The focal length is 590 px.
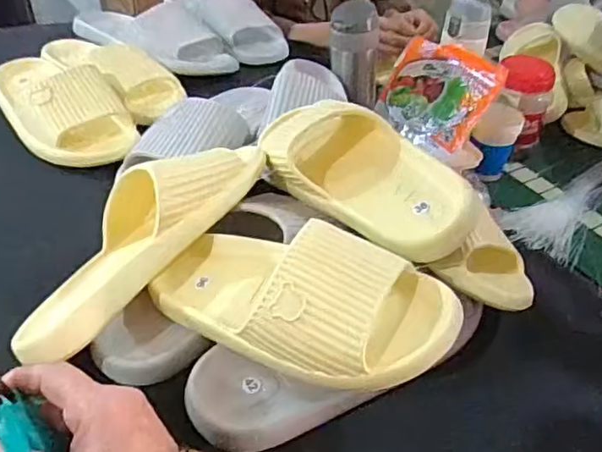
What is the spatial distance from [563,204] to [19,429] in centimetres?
74.0

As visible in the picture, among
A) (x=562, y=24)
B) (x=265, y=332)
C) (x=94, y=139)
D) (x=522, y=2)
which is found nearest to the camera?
(x=265, y=332)

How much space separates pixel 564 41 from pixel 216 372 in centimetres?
92.0

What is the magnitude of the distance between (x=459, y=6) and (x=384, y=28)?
0.34 metres

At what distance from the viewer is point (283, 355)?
386 millimetres

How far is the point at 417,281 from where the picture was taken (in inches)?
16.20

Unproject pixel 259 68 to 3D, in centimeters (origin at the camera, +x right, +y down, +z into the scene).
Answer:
(-6.2, -24.2, 91.5)

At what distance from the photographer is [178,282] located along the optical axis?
0.47 m

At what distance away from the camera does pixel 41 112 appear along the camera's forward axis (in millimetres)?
679

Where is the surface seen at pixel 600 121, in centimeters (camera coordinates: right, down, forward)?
(51.7, -18.0, 99.4)

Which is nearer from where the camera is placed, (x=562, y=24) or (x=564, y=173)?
(x=564, y=173)

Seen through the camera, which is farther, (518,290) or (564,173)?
(564,173)

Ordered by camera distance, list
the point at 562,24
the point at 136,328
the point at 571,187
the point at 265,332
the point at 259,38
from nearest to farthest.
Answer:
the point at 265,332, the point at 136,328, the point at 571,187, the point at 259,38, the point at 562,24

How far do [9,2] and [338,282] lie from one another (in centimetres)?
123.5

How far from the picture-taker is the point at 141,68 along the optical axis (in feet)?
2.61

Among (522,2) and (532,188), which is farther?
(522,2)

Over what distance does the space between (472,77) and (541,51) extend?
390 mm

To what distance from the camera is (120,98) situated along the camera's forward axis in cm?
71.6

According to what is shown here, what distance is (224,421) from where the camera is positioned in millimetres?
396

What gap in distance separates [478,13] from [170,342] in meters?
0.63

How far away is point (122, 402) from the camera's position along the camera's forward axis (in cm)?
32.4

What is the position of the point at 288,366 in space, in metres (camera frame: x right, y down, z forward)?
(-0.008, 0.091, 0.386)

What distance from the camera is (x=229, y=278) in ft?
1.53
